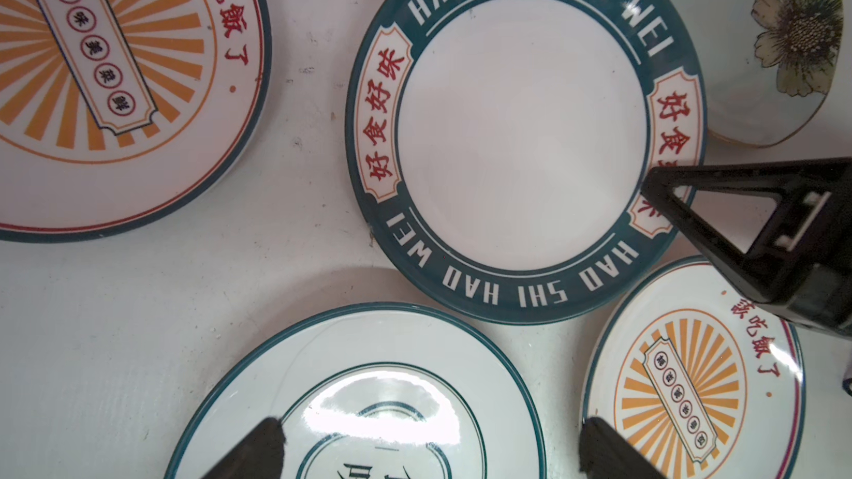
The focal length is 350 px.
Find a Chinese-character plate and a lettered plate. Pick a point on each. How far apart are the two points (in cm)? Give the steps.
Chinese-character plate: pixel (413, 473), depth ≈ 20.2 cm
Lettered plate: pixel (527, 89), depth ≈ 20.9 cm
Gap across the image ≈ 22.2 cm
Depth gap = 20.9 - 20.2 = 0.7 cm
Distance = √(gap across the image² + depth gap²) = √(22.2² + 0.7²) = 22.2 cm
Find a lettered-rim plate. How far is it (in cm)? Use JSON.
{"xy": [537, 296], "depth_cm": 20.4}
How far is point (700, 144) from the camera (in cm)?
20.1
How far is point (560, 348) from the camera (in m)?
0.233
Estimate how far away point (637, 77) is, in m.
0.205
